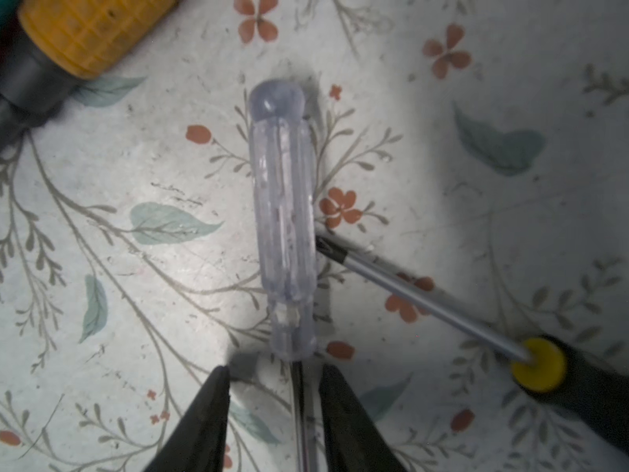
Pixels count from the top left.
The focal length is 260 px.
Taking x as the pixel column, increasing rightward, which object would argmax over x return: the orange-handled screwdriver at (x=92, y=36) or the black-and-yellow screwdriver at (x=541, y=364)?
the black-and-yellow screwdriver
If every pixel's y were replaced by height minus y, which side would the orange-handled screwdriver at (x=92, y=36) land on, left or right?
left
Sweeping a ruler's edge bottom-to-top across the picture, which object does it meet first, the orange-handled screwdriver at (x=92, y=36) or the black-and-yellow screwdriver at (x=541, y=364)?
the black-and-yellow screwdriver
